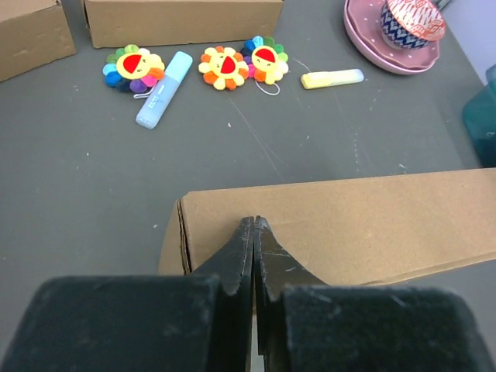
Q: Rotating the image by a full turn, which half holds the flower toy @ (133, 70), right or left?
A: left
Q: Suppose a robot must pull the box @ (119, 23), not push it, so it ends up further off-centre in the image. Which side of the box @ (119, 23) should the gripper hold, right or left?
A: left
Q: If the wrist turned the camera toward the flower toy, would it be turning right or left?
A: left
